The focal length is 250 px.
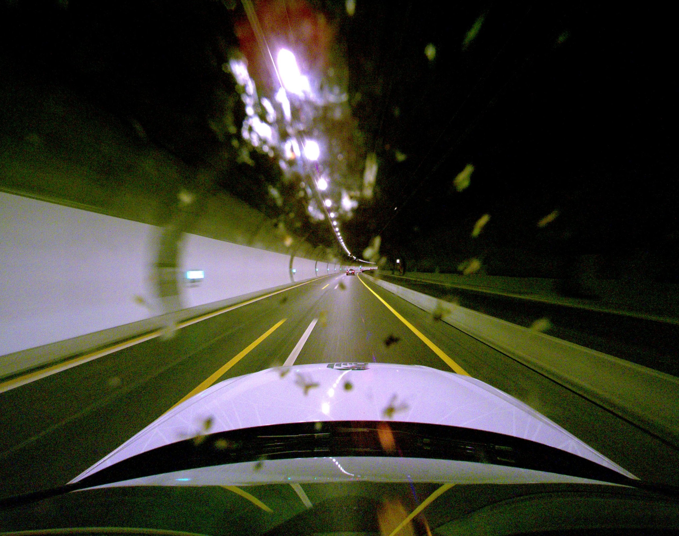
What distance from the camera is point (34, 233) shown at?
210 inches

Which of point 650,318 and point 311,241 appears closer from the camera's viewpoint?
point 650,318

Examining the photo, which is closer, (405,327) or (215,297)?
(405,327)

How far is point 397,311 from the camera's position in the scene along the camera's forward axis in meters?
8.90

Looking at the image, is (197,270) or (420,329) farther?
(197,270)

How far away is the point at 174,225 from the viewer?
934 centimetres

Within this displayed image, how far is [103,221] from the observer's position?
671 cm

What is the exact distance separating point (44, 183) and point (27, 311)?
262 centimetres

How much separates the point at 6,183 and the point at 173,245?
490 cm

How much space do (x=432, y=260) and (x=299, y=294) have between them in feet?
67.8

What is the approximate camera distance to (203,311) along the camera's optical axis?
365 inches

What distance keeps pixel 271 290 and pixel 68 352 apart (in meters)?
13.0

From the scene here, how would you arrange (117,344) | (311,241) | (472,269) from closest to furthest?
(117,344) → (472,269) → (311,241)

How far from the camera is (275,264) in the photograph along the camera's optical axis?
23.1m

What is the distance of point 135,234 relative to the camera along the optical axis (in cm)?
779

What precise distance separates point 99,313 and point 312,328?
556cm

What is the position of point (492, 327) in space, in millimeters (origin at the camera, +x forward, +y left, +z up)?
(4754, -2783, -1118)

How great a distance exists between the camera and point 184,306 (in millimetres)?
9931

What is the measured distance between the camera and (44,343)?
5311mm

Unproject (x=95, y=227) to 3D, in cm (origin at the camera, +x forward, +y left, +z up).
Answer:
(654, 640, 100)

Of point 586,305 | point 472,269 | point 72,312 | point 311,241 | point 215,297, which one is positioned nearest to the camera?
point 72,312

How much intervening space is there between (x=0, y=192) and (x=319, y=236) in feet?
103

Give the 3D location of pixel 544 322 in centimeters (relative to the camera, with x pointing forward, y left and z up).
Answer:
(685, -540, -148)
